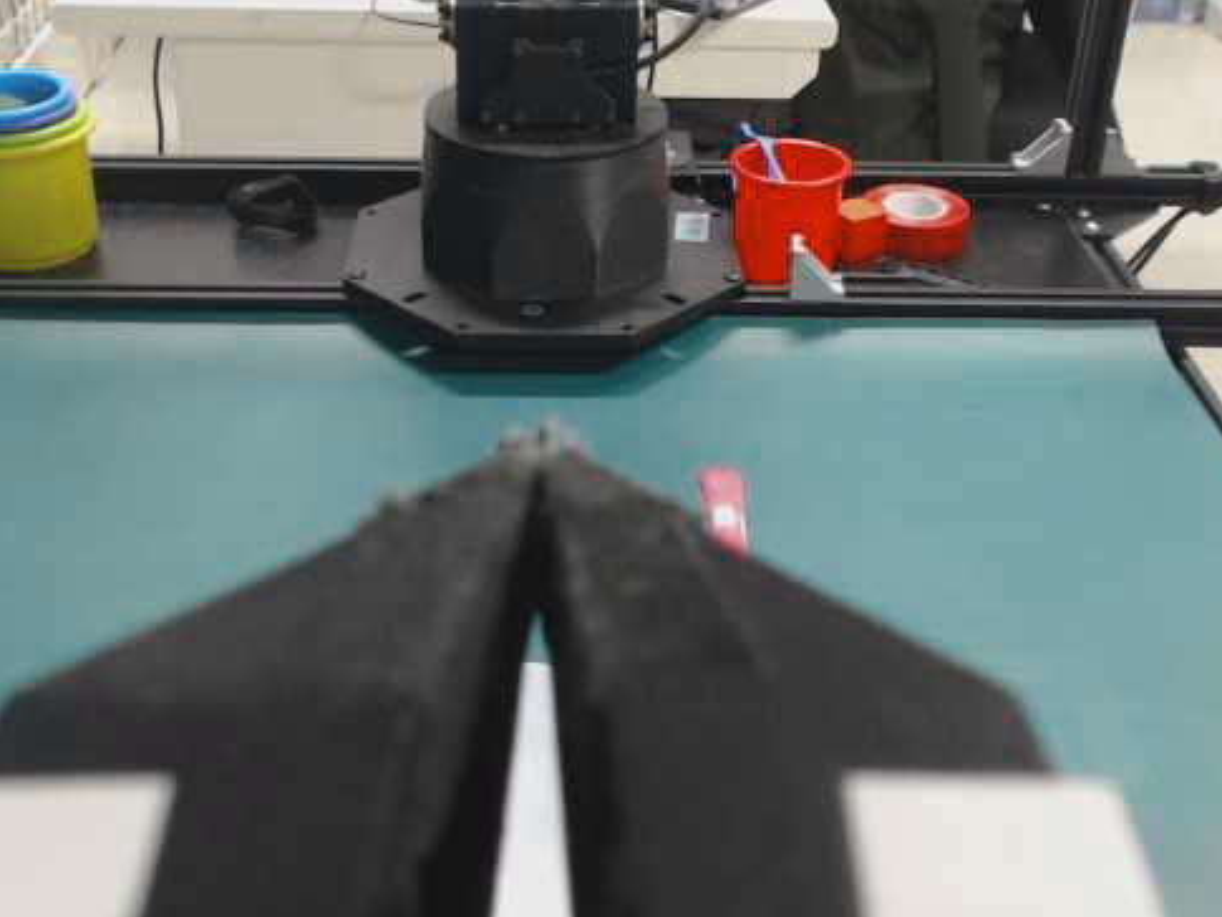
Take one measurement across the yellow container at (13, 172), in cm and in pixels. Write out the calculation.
True span ≈ 7.2 cm
Edge pixels: (14, 137), (32, 271)
Span in pixels = √((32 − 14)² + (271 − 137)²) = 135 px
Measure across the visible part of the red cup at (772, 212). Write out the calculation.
True span ≈ 5.5 cm
Edge pixels: (734, 212), (840, 212)
Span in pixels = 840 − 734 = 106 px
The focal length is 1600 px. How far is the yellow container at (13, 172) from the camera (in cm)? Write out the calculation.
Depth = focal length × true span ÷ span in pixels = 1600 × 7.2 ÷ 135 = 85.3 cm
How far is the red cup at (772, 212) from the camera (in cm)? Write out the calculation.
Depth = focal length × true span ÷ span in pixels = 1600 × 5.5 ÷ 106 = 83.0 cm
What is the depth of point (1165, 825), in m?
0.51
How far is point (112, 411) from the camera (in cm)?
72.2
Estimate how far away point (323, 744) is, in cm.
6.4
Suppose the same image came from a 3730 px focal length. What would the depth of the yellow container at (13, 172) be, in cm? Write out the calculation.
Depth = focal length × true span ÷ span in pixels = 3730 × 7.2 ÷ 135 = 198.9 cm
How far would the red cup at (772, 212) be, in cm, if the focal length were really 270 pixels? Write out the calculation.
Depth = focal length × true span ÷ span in pixels = 270 × 5.5 ÷ 106 = 14.0 cm
